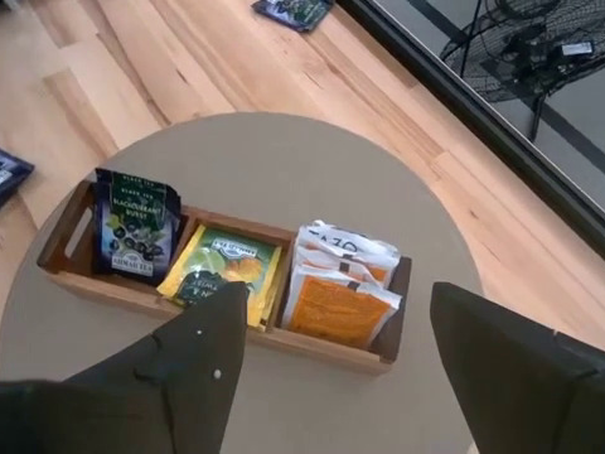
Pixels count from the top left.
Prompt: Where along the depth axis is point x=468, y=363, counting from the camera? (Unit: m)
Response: Around 0.087 meters.

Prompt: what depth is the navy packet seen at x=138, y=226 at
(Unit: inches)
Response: Around 11.8 inches.

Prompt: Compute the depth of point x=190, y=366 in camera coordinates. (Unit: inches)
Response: Around 2.5 inches.

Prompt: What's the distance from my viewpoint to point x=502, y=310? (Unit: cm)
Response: Around 8.5 centimeters.

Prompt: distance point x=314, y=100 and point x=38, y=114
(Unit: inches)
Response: Around 10.7 inches.

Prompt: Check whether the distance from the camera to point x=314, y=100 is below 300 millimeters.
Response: No.

